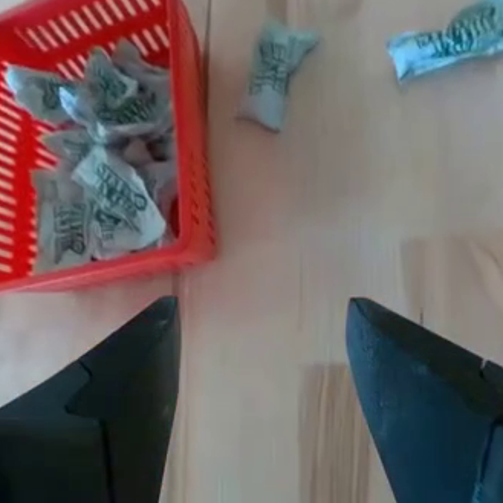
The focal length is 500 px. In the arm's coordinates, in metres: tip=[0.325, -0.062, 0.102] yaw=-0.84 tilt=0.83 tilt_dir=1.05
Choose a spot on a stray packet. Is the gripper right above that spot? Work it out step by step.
Stray packet: at (496, 26)
Going straight down, the gripper lands at: (329, 378)
Gap right in the image: about 0.085 m
Gap up in the image: about 0.135 m
Image right, in the arm's axes = (cos(yaw), sin(yaw)) = (cos(-0.84), sin(-0.84)) = (0.667, -0.745)
Image up, in the arm's axes = (-sin(yaw), cos(yaw)) = (0.745, 0.667)
Move = gap right * image right + gap up * image up = 0.085 * (0.667, -0.745) + 0.135 * (0.745, 0.667) = (0.157, 0.027) m
Goal = tip + move = (0.325, -0.062) + (0.157, 0.027) = (0.482, -0.035) m
Length of the move = sqrt(0.157^2 + 0.027^2) = 0.159 m
Lined up (within 0.02 m)? 0.159 >= 0.02, so no
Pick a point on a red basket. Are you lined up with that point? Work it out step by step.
Red basket: at (121, 3)
Going straight down, the gripper lands at: (329, 378)
Gap right in the image: about -0.078 m
Gap up in the image: about 0.178 m
Image right, in the arm's axes = (cos(yaw), sin(yaw)) = (cos(-0.84), sin(-0.84)) = (0.667, -0.745)
Image up, in the arm's axes = (-sin(yaw), cos(yaw)) = (0.745, 0.667)
Move = gap right * image right + gap up * image up = -0.078 * (0.667, -0.745) + 0.178 * (0.745, 0.667) = (0.081, 0.177) m
Goal = tip + move = (0.325, -0.062) + (0.081, 0.177) = (0.406, 0.115) m
Length of the move = sqrt(0.081^2 + 0.177^2) = 0.195 m
Lined up (within 0.02 m)? 0.195 >= 0.02, so no
